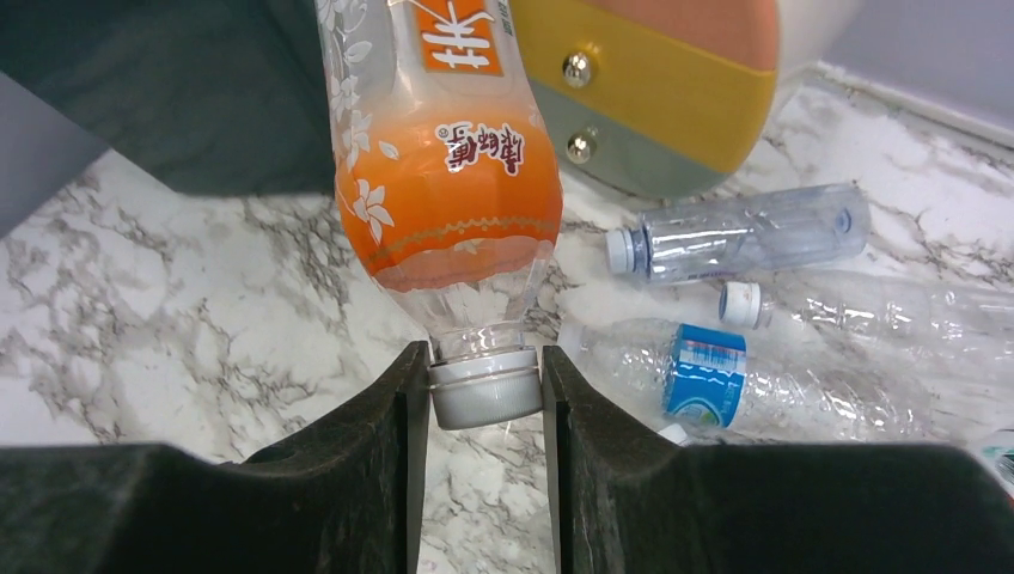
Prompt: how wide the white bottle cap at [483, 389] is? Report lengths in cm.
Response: 1.7 cm

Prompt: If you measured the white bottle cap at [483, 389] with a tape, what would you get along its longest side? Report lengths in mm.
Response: About 27 mm, I think.

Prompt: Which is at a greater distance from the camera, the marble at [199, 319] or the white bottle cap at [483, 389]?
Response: The marble is farther.

